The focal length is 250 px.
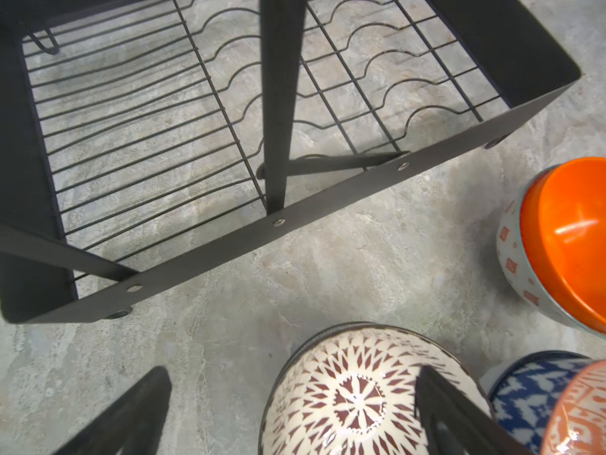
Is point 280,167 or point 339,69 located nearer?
point 280,167

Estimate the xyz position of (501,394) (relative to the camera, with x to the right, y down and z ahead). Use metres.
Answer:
(0.111, 0.088, 0.146)

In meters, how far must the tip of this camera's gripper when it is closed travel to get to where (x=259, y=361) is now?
0.11

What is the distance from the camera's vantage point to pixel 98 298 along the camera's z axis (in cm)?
14.0

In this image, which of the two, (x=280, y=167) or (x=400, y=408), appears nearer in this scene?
(x=280, y=167)

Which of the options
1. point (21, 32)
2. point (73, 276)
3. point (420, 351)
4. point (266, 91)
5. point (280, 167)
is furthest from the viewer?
point (21, 32)

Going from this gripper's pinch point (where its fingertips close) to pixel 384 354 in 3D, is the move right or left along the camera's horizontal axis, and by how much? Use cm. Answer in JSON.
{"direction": "right", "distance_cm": 5.7}

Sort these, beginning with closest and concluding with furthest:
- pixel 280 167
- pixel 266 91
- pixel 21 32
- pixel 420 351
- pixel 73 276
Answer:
1. pixel 266 91
2. pixel 280 167
3. pixel 420 351
4. pixel 73 276
5. pixel 21 32

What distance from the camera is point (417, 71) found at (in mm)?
281

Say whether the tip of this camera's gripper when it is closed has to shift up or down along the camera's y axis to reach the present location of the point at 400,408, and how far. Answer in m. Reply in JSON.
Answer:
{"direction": "down", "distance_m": 0.058}

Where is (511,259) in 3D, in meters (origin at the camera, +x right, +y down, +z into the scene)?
(0.149, 0.022, 0.189)

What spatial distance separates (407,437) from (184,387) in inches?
6.20

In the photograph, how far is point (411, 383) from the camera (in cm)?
16.4

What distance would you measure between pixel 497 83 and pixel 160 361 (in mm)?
371

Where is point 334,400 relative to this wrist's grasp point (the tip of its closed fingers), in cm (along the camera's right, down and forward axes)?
(2.5, 5.3, 7.3)

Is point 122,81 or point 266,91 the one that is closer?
point 266,91

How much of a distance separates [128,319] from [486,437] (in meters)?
0.23

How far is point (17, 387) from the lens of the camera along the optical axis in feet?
0.57

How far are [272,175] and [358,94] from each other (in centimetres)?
18.9

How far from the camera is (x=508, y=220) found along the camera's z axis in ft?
0.64

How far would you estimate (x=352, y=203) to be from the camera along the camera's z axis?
23.7cm

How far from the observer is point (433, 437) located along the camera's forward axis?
83 mm

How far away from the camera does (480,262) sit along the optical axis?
232 mm

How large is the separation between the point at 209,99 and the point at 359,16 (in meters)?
0.19

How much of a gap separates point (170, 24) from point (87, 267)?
271mm

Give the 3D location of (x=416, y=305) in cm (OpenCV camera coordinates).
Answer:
(9.5, 6.2, 21.6)

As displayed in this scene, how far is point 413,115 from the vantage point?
268 mm
